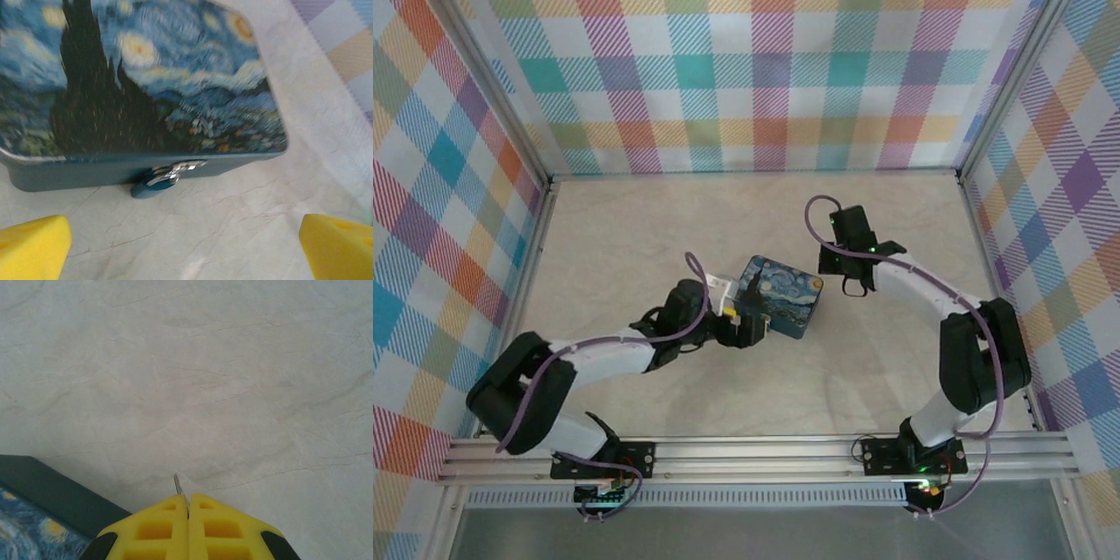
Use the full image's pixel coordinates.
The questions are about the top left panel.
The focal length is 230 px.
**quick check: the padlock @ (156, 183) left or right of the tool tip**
Left, judging by the image.

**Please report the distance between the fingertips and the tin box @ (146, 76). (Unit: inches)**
Something like 3 in.

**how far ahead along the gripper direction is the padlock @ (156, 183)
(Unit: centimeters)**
Approx. 6 cm.

